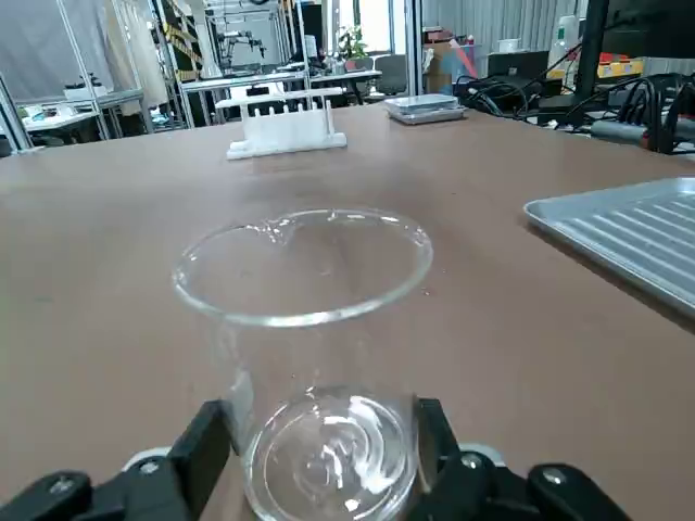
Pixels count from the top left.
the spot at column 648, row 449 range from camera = 165 mm
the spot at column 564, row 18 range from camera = 1201 mm
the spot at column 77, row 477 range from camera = 99 mm
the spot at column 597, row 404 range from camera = 187 mm
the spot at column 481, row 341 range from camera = 235 mm
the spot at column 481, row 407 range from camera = 193 mm
